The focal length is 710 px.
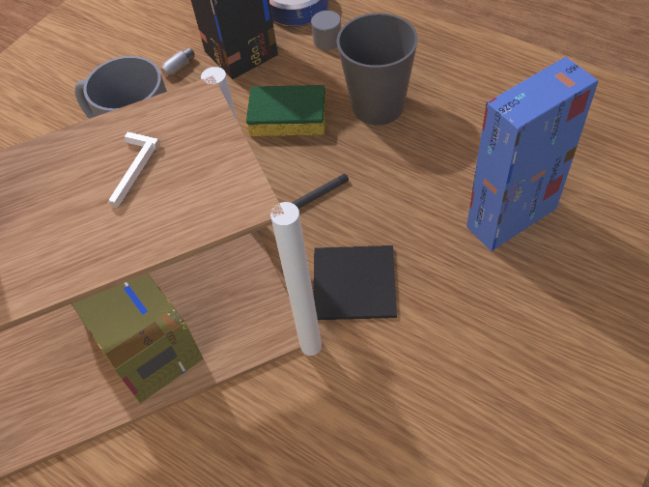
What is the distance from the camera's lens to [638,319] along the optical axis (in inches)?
26.47

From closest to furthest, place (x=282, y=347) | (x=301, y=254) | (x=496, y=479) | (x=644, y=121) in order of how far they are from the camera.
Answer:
(x=301, y=254), (x=496, y=479), (x=282, y=347), (x=644, y=121)

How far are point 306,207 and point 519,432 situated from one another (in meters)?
0.318

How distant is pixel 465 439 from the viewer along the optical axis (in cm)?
62.1

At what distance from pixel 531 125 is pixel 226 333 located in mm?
338

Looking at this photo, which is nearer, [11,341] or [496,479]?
[496,479]

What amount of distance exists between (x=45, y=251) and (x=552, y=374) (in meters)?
0.443

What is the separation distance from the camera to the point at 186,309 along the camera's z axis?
0.707 meters

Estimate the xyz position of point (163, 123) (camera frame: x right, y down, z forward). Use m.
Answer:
(-0.127, -0.095, 0.564)

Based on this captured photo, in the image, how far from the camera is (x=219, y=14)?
2.671 ft

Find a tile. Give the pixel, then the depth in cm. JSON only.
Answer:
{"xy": [354, 282], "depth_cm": 71.1}

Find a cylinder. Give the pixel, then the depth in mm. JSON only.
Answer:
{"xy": [325, 29], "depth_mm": 885}

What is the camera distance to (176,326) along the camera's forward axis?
611 mm

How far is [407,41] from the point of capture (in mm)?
792

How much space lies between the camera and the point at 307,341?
0.652 meters

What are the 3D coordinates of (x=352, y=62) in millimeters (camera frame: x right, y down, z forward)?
(29, -191, 751)

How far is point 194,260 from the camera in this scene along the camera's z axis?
739mm

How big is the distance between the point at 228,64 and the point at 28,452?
0.491 metres

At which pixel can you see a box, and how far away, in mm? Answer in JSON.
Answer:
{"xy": [140, 334], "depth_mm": 609}
